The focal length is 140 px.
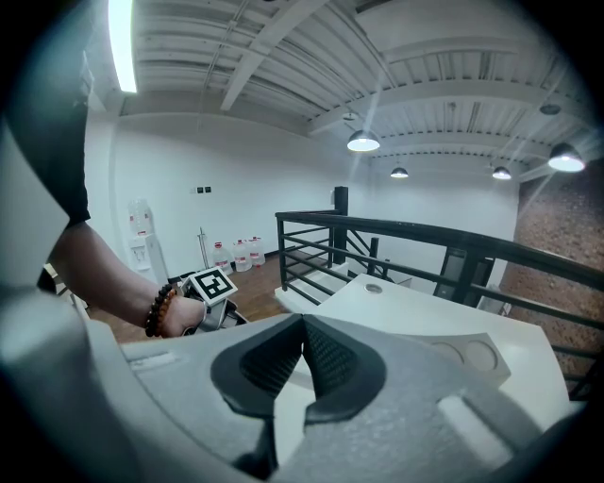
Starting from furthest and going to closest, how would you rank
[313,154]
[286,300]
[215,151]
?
[313,154] → [215,151] → [286,300]

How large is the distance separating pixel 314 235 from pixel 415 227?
297.8 cm

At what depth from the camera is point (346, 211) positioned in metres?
2.14

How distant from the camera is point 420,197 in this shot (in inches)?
171.15

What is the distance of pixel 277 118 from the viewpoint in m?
2.33

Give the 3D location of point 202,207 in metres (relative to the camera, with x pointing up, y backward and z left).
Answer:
(0.581, -1.957, 1.610)

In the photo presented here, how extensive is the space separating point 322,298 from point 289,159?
2743mm

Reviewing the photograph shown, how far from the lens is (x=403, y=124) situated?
2.48m

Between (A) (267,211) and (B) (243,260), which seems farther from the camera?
(A) (267,211)

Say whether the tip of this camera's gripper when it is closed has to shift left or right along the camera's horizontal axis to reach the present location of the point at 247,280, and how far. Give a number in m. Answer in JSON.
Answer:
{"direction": "left", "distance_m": 0.870}

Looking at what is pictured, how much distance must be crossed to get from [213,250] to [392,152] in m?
6.46

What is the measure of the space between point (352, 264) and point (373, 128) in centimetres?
376.7

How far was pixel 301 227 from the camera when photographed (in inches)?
129.06

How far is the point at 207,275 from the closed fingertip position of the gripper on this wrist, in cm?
19.9

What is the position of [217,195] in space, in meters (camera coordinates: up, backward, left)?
(0.786, -2.073, 1.416)

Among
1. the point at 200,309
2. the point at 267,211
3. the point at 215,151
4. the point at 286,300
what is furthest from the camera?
the point at 267,211

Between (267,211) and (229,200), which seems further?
(267,211)

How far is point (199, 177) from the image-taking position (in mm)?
1827

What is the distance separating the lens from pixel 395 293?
44.8cm

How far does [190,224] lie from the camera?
1883 mm

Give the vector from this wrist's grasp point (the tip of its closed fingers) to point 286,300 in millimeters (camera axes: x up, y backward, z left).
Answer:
(-608, -1492, 200)

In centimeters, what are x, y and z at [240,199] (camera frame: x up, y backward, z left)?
(77.5, -232.9, 112.0)

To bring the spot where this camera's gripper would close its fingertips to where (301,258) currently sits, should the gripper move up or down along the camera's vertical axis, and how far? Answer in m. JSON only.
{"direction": "down", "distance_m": 0.086}

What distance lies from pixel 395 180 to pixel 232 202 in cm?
582.7

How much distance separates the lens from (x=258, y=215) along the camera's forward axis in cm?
261.3

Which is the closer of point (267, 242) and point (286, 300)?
point (286, 300)

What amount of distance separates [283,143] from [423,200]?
16.842 ft
